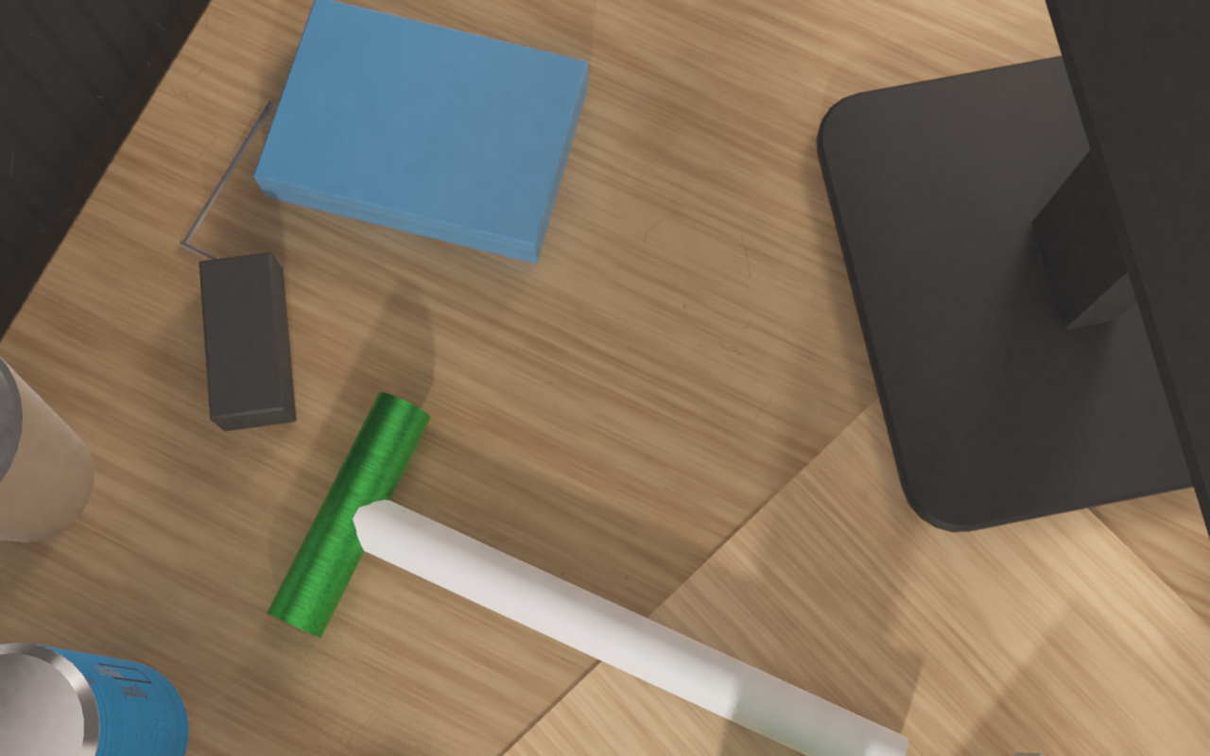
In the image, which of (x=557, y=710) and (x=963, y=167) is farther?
(x=963, y=167)

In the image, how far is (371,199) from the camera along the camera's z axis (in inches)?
26.04

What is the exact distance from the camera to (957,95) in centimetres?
69.1

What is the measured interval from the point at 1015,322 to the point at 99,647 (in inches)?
17.58

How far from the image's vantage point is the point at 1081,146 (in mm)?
684

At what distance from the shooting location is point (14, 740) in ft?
1.671

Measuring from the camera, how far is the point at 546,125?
67.1cm

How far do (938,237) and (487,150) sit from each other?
218mm

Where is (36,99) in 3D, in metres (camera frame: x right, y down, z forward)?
(-0.265, -0.130, 0.659)

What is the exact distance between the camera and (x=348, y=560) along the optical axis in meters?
0.624

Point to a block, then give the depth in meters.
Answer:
(247,342), 0.645 meters

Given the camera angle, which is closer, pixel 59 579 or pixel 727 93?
pixel 59 579

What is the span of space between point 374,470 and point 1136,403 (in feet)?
1.148

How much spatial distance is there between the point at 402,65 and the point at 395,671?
28.5 cm

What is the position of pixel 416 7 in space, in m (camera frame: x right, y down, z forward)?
(-0.096, -0.188, 0.718)

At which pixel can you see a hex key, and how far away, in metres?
(220, 185), 0.690 metres

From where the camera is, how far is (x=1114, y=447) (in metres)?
0.647

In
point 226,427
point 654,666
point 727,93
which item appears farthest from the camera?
point 727,93

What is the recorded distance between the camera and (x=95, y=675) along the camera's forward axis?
0.533m
